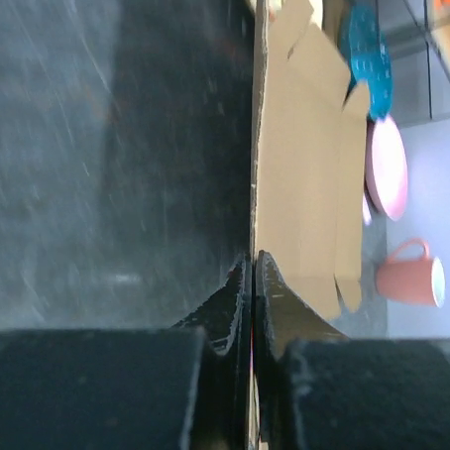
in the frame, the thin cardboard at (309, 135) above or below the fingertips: above
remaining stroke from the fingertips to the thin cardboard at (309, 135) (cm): 30.1
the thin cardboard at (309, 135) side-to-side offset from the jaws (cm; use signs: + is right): 6.5
